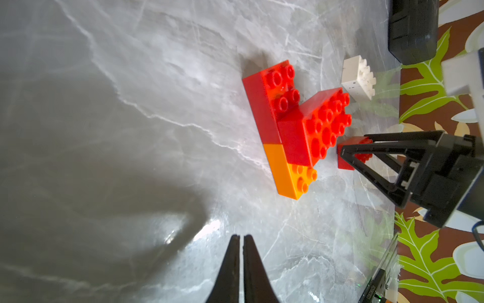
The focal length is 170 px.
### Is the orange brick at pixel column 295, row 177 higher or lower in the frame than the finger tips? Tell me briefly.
The orange brick at pixel column 295, row 177 is higher in the frame.

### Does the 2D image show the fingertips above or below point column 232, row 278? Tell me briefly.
In the 2D image, the fingertips are above point column 232, row 278.

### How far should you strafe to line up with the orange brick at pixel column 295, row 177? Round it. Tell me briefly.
4 centimeters right or so.

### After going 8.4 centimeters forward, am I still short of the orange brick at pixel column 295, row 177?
No.

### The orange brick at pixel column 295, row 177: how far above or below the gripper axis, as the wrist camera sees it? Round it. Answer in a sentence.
The orange brick at pixel column 295, row 177 is 1 centimeter up.

